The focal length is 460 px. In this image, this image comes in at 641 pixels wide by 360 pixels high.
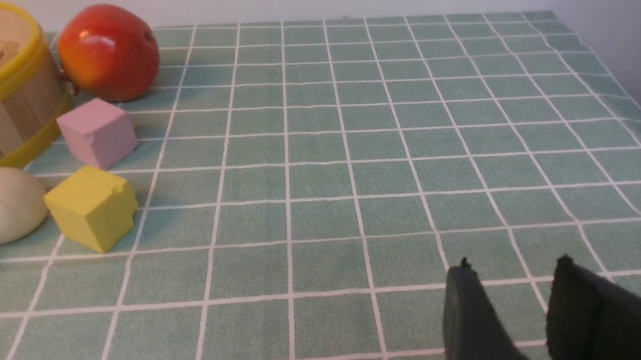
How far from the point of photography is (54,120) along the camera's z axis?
1.230 feet

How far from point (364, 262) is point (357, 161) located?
0.099m

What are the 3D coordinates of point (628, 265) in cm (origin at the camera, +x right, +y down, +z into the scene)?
(18.8, 5.2, 27.8)

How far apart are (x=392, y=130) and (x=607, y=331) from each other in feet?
1.026

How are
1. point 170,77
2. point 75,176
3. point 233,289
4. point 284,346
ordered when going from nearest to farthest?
1. point 284,346
2. point 233,289
3. point 75,176
4. point 170,77

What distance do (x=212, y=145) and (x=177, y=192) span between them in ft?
0.185

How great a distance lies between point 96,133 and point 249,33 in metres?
0.250

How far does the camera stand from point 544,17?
0.558 metres

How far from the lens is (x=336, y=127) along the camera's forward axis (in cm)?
39.0

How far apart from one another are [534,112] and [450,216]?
0.161 m

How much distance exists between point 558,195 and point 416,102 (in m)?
0.149

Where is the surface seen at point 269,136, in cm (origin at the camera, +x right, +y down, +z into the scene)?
(-4.2, -3.6, 38.2)

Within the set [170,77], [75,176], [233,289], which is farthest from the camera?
[170,77]

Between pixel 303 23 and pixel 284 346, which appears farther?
pixel 303 23

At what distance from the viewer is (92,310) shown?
10.22 inches

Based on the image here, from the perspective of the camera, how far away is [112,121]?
1.106 ft

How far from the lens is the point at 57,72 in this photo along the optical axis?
38.8cm

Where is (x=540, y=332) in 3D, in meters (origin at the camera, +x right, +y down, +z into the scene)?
(0.118, 0.082, 0.245)

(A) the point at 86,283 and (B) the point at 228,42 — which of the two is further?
(B) the point at 228,42

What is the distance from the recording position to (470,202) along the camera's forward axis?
0.321 meters

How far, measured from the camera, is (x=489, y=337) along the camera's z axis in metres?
0.083

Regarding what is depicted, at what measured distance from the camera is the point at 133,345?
24.3 centimetres

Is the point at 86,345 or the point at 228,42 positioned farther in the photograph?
the point at 228,42
